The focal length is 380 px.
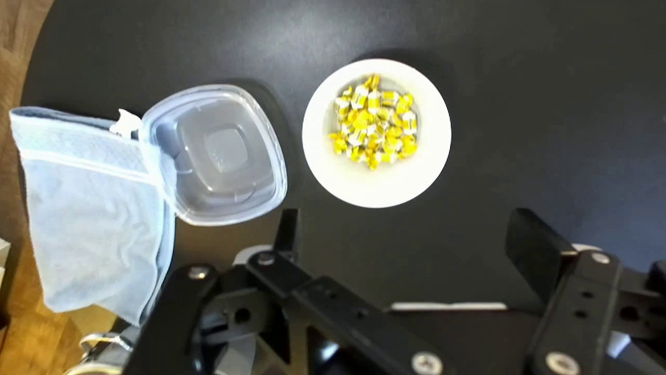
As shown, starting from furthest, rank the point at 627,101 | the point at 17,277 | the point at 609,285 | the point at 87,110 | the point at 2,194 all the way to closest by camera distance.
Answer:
the point at 17,277 > the point at 2,194 > the point at 87,110 > the point at 627,101 > the point at 609,285

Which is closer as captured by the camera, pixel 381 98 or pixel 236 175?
pixel 381 98

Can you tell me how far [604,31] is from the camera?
1.356ft

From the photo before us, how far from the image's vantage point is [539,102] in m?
0.451

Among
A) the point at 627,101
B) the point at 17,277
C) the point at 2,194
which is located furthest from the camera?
the point at 17,277

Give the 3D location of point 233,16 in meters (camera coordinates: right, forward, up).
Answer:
(-0.122, 0.457, 0.206)

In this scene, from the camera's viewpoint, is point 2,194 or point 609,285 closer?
point 609,285

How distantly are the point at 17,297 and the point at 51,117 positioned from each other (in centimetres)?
173.6

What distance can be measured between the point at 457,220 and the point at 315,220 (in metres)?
0.199

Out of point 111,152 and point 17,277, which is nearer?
point 111,152

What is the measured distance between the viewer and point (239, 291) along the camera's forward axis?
0.111 metres

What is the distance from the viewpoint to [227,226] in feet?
1.892

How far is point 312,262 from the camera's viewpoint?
58.4 centimetres

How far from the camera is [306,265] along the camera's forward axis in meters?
0.588

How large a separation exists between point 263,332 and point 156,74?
47.6 cm

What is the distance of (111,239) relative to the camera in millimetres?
594

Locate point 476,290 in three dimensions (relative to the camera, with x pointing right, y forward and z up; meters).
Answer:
(0.209, 0.566, -0.151)

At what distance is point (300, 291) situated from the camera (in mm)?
93

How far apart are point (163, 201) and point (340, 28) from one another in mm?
348

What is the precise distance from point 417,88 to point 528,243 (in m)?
0.303

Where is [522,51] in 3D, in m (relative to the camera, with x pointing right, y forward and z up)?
(0.211, 0.431, 0.155)

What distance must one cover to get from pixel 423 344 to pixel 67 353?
2.357 m

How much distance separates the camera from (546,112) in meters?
0.454
